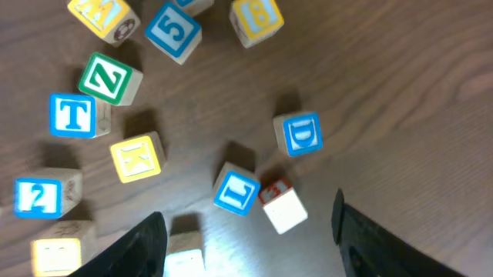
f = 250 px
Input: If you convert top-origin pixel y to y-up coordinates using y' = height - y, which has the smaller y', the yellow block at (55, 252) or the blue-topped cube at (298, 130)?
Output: the yellow block
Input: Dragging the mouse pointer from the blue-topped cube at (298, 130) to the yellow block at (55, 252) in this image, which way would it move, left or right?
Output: left
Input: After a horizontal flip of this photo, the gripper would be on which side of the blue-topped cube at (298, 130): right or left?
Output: right
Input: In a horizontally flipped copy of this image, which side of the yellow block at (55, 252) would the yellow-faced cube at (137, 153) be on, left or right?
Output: left
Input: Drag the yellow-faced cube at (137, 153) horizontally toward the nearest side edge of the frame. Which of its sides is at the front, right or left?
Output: left
